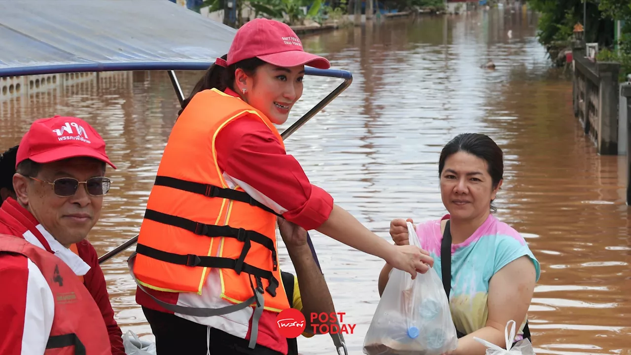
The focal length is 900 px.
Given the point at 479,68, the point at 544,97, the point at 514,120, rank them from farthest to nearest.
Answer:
1. the point at 479,68
2. the point at 544,97
3. the point at 514,120

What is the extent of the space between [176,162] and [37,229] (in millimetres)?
492

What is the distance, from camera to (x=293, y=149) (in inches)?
504

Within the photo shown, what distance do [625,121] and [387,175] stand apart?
3.13 m

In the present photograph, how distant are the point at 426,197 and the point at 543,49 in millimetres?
24930

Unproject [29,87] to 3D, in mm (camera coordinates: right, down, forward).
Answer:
(-6062, -1920, 19109)

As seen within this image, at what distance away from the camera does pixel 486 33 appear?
47.2 meters

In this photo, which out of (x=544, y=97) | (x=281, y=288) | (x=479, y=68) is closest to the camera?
(x=281, y=288)

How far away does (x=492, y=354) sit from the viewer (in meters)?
3.07

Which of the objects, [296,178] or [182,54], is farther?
[182,54]

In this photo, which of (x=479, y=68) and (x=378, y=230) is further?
(x=479, y=68)

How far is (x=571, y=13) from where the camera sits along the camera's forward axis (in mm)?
21516

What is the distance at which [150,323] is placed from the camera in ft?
10.5

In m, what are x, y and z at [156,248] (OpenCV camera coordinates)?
(-0.53, 0.24, 2.99)

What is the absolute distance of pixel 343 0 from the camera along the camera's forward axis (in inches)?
2386

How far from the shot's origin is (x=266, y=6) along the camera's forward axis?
3919 centimetres

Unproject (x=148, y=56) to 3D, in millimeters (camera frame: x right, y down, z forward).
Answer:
(-851, -615, 4578)

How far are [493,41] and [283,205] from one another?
3834 cm

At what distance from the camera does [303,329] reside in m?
3.36

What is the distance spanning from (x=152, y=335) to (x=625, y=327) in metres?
3.08

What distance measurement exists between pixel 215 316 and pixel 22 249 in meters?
0.68

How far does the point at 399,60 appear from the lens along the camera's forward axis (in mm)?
29234

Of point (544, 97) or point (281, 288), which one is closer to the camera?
point (281, 288)
